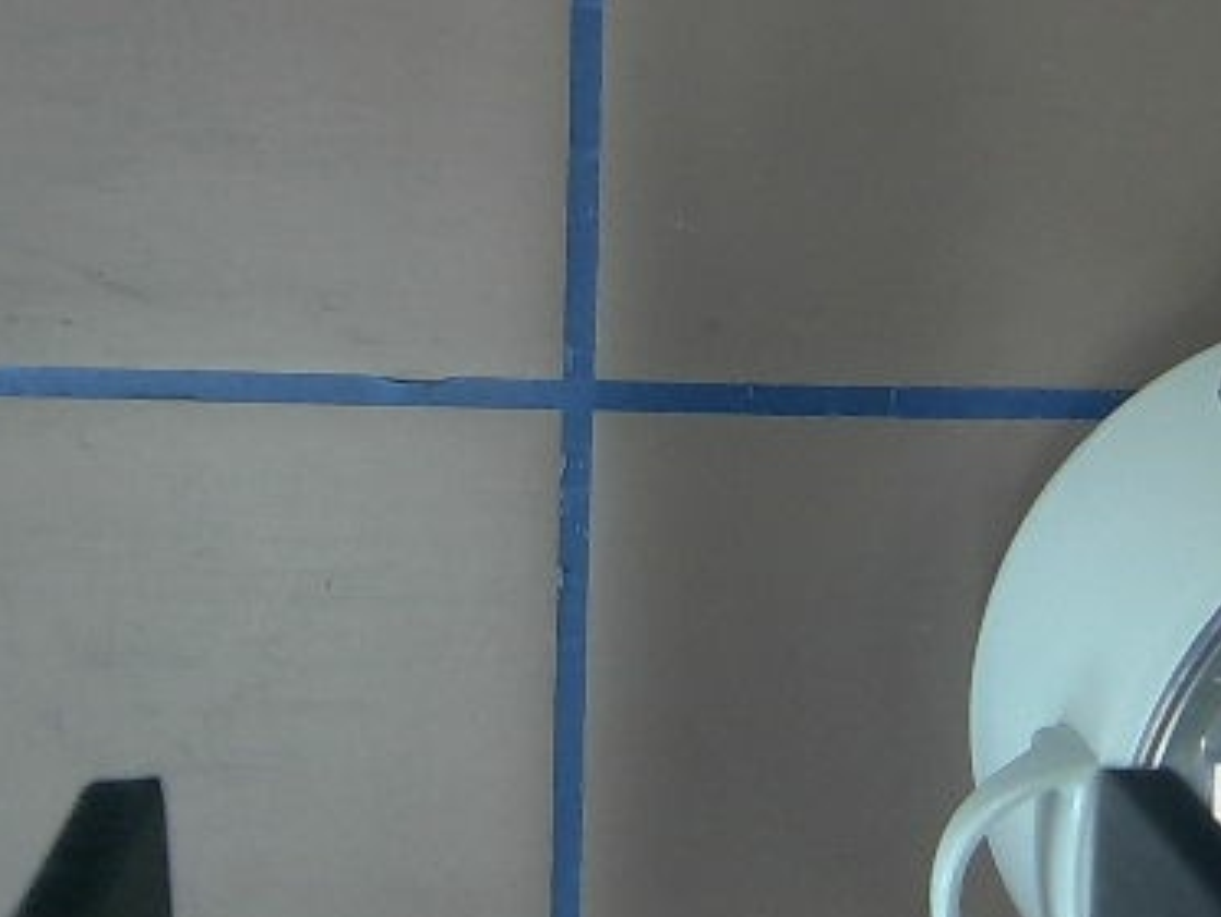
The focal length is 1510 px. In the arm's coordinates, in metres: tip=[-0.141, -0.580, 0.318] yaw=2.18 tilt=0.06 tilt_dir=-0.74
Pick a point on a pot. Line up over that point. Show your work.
Pot: pixel (1130, 571)
Where the gripper would land: (595, 328)
Error right in the picture ~ 0.131 m
Error up in the picture ~ -0.044 m
Picture right, in the arm's axes = (cos(yaw), sin(yaw)) = (cos(2.18), sin(2.18)) = (-0.572, 0.820)
Picture up, in the arm's axes = (-sin(yaw), cos(yaw)) = (-0.820, -0.572)
Move = error right * picture right + error up * picture up = 0.131 * (-0.572, 0.820) + (-0.044) * (-0.820, -0.572) = (-0.039, 0.133) m
New position = tip + move = (-0.141, -0.580) + (-0.039, 0.133) = (-0.180, -0.447) m
Length of the move = sqrt((-0.039)**2 + 0.133**2) = 0.139 m
Lined up to begin with (within 0.02 m)? 0.139 >= 0.02, so no
